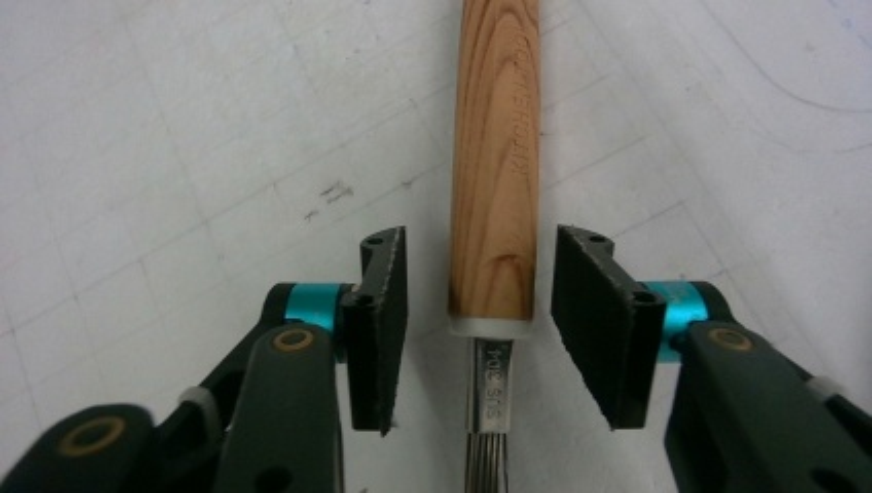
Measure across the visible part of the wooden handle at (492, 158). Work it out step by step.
Actual size ≈ 1.6 cm
Endpoints: (456, 158), (538, 160)
Size in the image = √((538 − 456)² + (160 − 158)²) = 82 px
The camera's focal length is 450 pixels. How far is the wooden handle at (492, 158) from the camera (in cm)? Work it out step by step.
Distance = focal length × actual size / size in the image = 450 × 1.6 / 82 = 8.8 cm
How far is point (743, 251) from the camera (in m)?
0.104
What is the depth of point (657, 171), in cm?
11.0
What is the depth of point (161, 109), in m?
0.139
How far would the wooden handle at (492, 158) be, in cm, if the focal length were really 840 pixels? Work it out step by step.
Distance = focal length × actual size / size in the image = 840 × 1.6 / 82 = 16.4 cm
